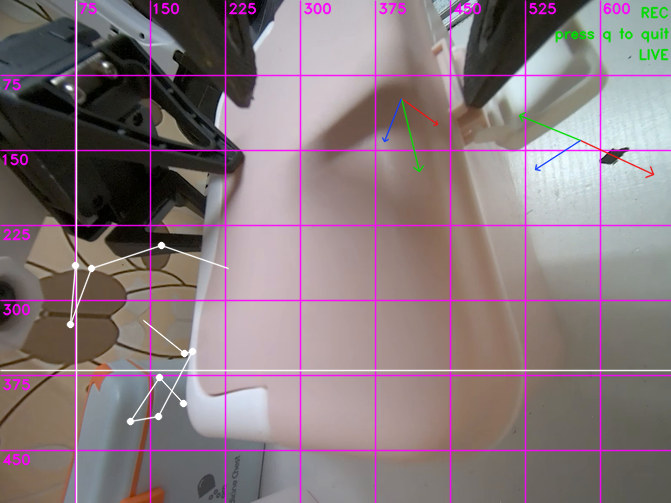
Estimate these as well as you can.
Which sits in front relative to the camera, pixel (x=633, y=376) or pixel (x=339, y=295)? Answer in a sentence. Of pixel (x=633, y=376) and pixel (x=339, y=295), the lower depth value goes to pixel (x=339, y=295).
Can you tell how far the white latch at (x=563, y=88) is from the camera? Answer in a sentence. The z-distance from the camera to the white latch at (x=563, y=88) is 8.2 cm.
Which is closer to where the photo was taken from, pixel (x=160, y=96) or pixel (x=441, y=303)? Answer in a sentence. Checking pixel (x=160, y=96) against pixel (x=441, y=303), the one with less depth is pixel (x=441, y=303).
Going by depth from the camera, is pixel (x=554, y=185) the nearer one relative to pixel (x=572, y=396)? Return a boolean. false
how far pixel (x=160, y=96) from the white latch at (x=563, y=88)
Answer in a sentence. The 3D distance between pixel (x=160, y=96) and the white latch at (x=563, y=88) comes to 18.8 cm.
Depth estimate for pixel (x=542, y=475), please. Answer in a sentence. Seen from the camera, pixel (x=542, y=475) lies at a depth of 15.0 cm.
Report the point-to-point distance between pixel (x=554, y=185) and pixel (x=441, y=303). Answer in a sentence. The real-world distance between pixel (x=554, y=185) and pixel (x=441, y=303) is approximately 16.9 cm.
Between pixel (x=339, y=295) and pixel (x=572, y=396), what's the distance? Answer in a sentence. As the crow flies, pixel (x=339, y=295) to pixel (x=572, y=396) is 16.1 cm.
